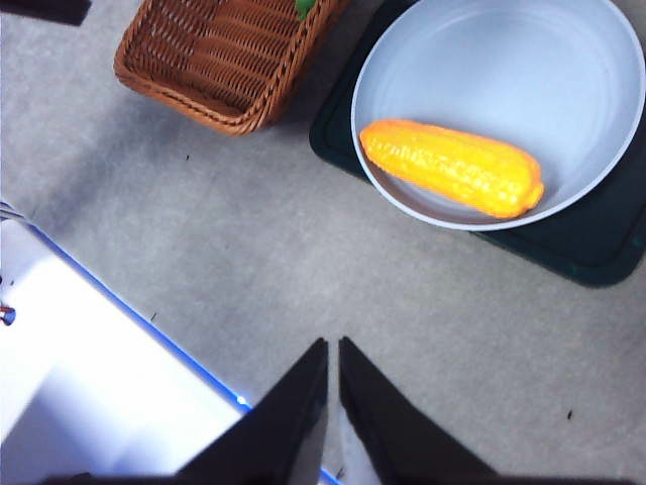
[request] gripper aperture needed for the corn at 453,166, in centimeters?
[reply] roughly 4.5 cm
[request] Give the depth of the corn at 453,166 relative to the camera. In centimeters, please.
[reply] I'd say 30.7 cm.
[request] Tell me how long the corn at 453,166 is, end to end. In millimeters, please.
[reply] around 135 mm
